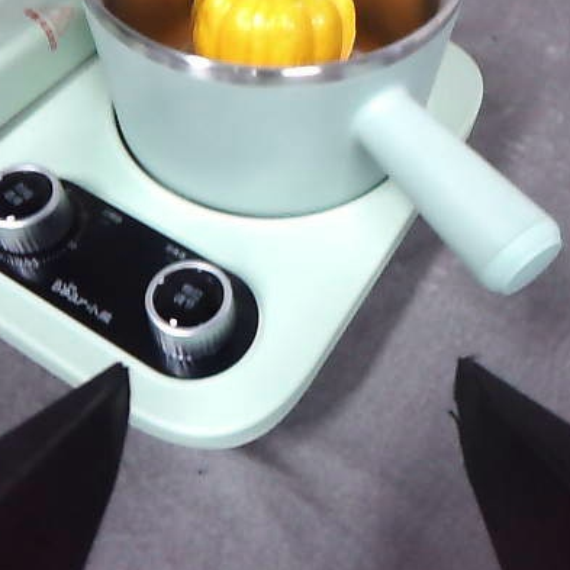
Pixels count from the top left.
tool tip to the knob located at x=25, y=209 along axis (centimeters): 14
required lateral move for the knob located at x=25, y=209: left
